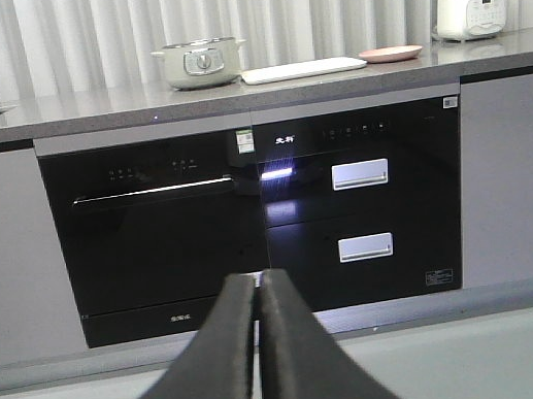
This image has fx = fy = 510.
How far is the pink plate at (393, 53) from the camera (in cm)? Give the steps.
True size ≈ 17.2 cm
Opposite edges: (361, 57), (419, 51)
Size in pixels = √((419 − 361)² + (57 − 51)²) = 58 px
Distance = focal length × true size ÷ size in pixels = 510 × 17.2 ÷ 58 = 151.2 cm
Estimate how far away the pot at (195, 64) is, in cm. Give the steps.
True size ≈ 23.0 cm
Opposite edges: (164, 68), (238, 59)
Size in pixels = √((238 − 164)² + (68 − 59)²) = 75 px
Distance = focal length × true size ÷ size in pixels = 510 × 23.0 ÷ 75 = 156.4 cm
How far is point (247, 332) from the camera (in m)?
0.091
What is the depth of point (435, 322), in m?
1.654
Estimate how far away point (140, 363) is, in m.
1.667
